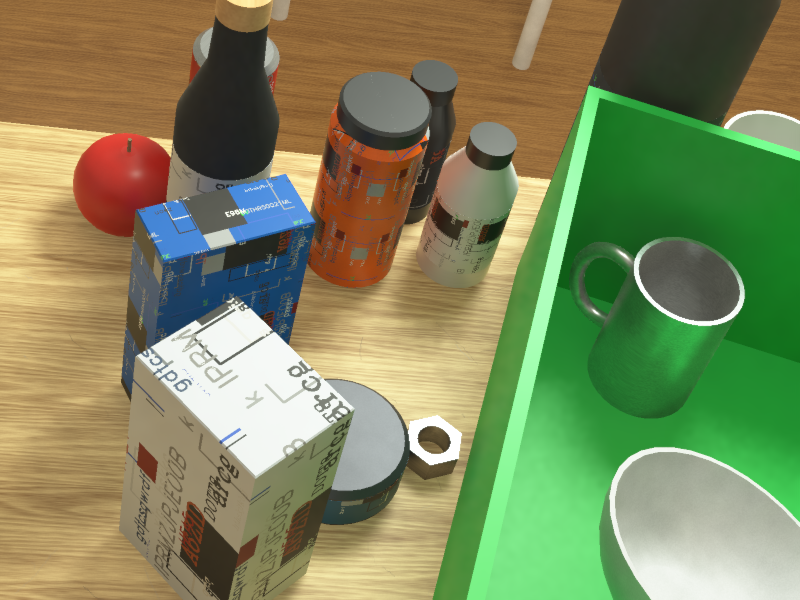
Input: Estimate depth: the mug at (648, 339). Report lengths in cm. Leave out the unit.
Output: 88.8
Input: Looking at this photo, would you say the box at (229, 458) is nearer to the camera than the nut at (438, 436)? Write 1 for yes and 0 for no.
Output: 1
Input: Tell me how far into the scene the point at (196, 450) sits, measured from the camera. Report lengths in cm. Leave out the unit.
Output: 69.7
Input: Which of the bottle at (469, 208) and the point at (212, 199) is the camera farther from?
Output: bottle at (469, 208)
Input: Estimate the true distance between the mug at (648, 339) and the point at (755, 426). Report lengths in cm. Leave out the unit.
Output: 12.0
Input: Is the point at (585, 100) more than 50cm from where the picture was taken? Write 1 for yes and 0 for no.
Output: 1
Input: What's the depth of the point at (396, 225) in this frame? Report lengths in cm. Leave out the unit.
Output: 92.6
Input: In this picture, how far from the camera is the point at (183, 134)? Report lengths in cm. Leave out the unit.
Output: 83.5
